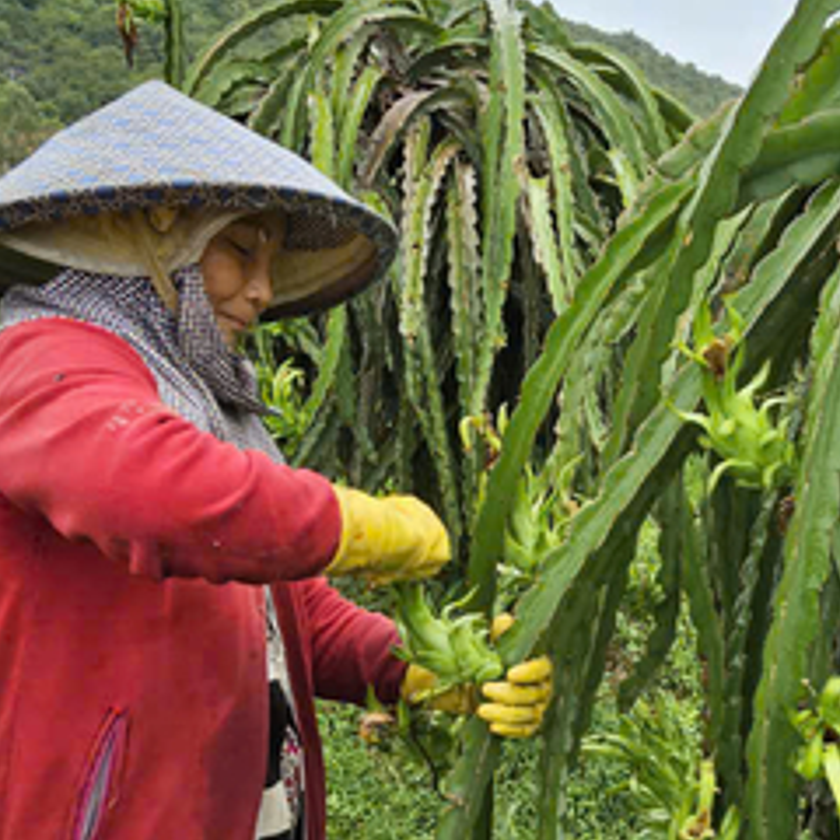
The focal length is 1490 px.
Q: The conical straw hat near (148, 183) is how far from the camera?
A: 1.55 m.
Q: Estimate the real-world distance between the conical straw hat near (148, 183) and pixel (208, 267).
A: 0.18 m.
Q: i need the depth for pixel (204, 687)
A: 1.64 m.
Q: Along the viewing direction, how far away is the striped scarf near (162, 344)?
A: 1.65 m.
Q: What's the camera's distance to pixel (250, 505)?
A: 1.46 m.
Q: From the camera, how far is pixel (106, 827)?
A: 1.59 m.
Q: Depth reading at pixel (208, 267)?
A: 1.72 m.
